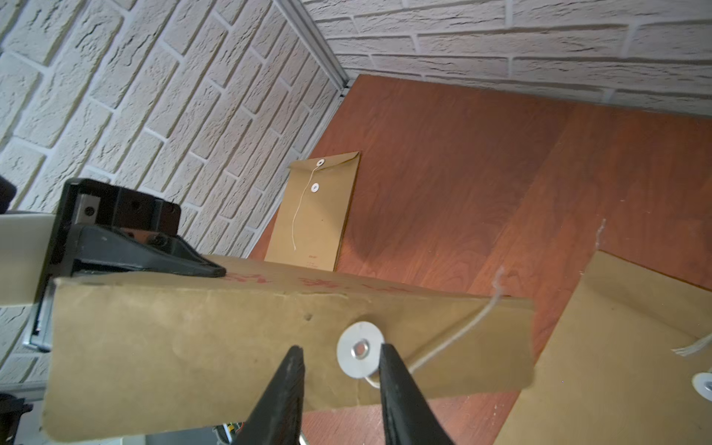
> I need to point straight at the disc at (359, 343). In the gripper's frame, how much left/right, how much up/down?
Right by 0.8 cm; down by 2.9 cm.
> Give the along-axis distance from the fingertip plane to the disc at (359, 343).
Roughly 3.0 cm.
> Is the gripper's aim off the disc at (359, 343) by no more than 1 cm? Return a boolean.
false
